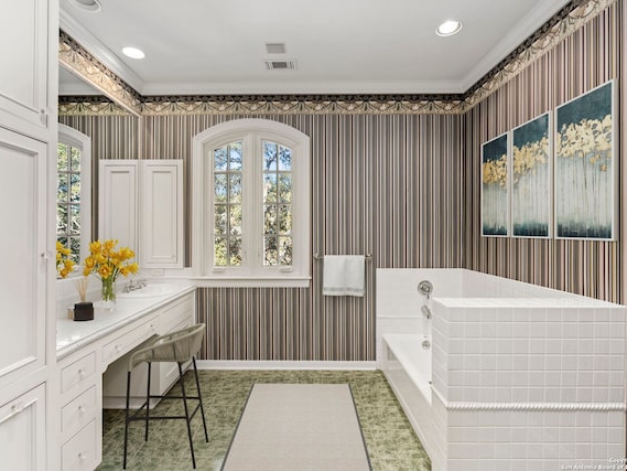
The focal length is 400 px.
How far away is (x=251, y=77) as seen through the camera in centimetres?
352

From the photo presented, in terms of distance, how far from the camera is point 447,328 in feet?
6.21

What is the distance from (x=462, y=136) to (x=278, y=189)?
1.77 m

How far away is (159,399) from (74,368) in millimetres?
1340

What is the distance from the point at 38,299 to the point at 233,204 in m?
2.40

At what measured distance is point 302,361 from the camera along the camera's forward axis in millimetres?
3766

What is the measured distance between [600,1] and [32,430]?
10.5 ft

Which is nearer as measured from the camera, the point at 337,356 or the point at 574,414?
the point at 574,414

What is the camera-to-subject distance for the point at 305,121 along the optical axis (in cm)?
375

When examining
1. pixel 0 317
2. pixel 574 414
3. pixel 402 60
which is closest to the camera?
pixel 0 317

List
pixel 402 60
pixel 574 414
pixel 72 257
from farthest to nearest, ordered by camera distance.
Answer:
pixel 402 60 → pixel 72 257 → pixel 574 414

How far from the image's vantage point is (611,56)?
2.00 m

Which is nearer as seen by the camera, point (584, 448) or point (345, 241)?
point (584, 448)

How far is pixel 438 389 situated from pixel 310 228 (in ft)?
6.68

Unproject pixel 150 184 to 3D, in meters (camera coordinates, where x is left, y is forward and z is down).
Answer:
(1.51, 3.67, -0.47)

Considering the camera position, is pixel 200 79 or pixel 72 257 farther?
pixel 200 79

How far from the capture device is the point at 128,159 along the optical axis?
3429 millimetres

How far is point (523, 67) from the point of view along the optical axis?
108 inches

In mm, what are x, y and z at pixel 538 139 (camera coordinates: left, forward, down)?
(-1393, 2532, -595)

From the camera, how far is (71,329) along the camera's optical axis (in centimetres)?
208

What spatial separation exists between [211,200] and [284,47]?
1524 mm

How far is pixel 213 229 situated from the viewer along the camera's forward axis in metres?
3.78

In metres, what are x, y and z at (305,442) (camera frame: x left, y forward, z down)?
(0.05, 2.49, 1.28)
